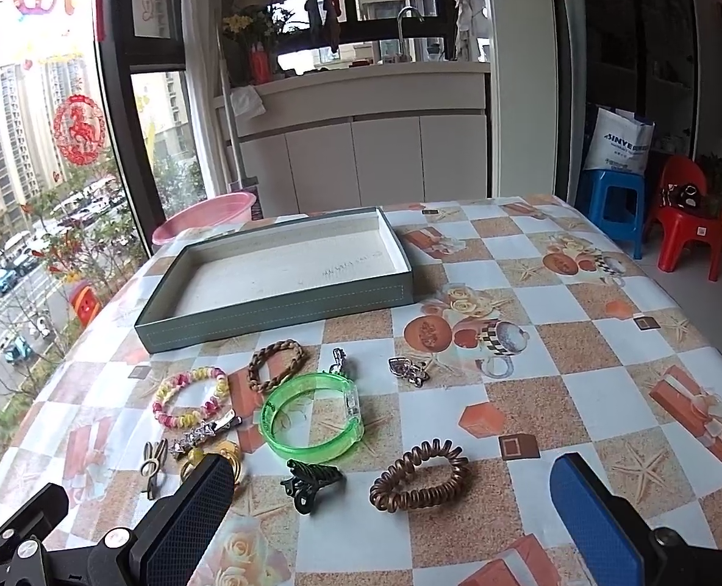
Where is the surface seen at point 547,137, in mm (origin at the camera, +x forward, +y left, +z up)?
(1334, -748, 677)

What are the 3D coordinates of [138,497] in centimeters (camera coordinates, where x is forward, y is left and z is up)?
(20.5, 16.5, -13.8)

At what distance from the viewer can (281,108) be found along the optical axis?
4.792ft

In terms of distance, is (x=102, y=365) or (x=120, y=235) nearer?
(x=102, y=365)

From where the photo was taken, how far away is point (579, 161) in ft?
4.510

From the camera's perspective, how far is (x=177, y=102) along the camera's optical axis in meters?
1.429

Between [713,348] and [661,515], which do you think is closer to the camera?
[661,515]

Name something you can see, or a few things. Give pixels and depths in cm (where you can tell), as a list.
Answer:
- braided brown ring (276, 364)
- pink-yellow bead bracelet (188, 398)
- empty grey-green tray (279, 315): 35.3 cm
- red chair (688, 215): 123.9 cm
- brown coil tie (419, 477)
- blue stool (614, 203): 147.5 cm

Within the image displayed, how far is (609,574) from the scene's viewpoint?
0.051 meters

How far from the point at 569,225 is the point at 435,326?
32.3 cm

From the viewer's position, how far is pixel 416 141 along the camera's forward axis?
1525 millimetres

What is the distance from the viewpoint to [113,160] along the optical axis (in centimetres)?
106.9

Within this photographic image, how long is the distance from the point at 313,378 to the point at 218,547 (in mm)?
141

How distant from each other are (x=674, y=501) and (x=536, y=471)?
0.330 ft

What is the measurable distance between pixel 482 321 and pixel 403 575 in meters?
0.231

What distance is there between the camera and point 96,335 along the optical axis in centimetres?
39.3

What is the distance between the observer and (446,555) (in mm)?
156
